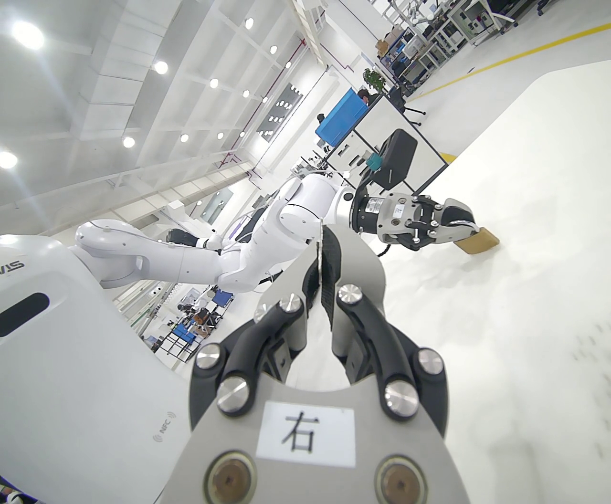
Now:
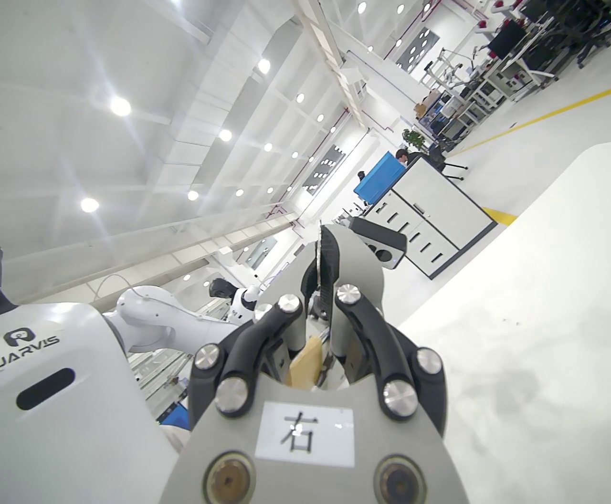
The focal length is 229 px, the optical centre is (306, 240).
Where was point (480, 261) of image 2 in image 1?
[444, 178]
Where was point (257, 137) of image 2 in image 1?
[200, 71]
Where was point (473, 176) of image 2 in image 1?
[430, 121]
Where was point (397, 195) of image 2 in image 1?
[359, 136]
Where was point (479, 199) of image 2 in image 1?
[432, 144]
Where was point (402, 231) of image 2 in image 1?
[362, 174]
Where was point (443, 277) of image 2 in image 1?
hidden
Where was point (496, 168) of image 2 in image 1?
[449, 113]
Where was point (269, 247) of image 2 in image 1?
[225, 200]
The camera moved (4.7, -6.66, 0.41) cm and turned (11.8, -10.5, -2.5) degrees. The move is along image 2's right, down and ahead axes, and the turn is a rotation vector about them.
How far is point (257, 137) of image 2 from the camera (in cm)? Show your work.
Same point in image 1: (200, 71)
Lens distortion: too large to triangulate
Depth by eye ≈ 510.9 cm
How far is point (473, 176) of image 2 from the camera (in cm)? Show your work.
Same point in image 1: (430, 121)
Lens distortion: small
With the camera's turn undone = (430, 121) rotated by (-11.8, 10.5, 2.5) degrees = (482, 172)
Parallax in x = 482 - 473 = 9 px, too small to triangulate
Depth by eye ≈ 316.1 cm
